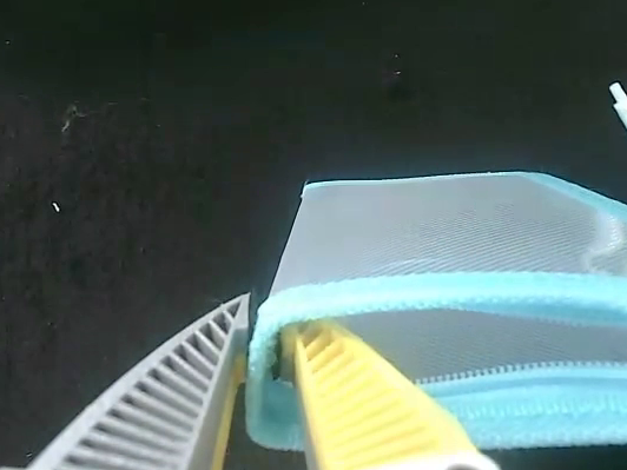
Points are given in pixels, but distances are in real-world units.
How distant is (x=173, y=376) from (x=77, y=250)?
23.3 cm

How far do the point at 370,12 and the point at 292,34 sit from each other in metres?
0.049

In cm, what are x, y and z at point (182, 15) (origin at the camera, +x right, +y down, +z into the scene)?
(-8.3, -13.8, 33.8)

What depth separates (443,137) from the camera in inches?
11.76

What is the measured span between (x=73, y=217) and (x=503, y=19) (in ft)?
0.901

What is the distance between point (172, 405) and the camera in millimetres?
96

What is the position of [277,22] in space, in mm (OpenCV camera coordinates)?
(-22, -130, 329)

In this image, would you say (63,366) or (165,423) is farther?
(63,366)

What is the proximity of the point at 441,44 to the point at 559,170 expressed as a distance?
9.8cm

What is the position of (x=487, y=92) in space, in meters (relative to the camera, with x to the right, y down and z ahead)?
(0.098, -0.080, 0.302)

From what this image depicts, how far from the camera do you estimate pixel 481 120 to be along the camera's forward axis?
0.298 metres

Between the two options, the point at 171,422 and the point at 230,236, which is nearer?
the point at 171,422

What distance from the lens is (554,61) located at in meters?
0.302

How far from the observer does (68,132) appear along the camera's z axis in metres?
0.326

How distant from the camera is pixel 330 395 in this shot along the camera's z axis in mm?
101

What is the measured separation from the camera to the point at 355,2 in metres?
0.326

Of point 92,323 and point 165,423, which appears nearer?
point 165,423

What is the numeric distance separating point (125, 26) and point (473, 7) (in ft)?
0.705

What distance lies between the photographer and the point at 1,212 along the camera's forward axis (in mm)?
318

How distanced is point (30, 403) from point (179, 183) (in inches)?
5.62

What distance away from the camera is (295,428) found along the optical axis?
129 millimetres
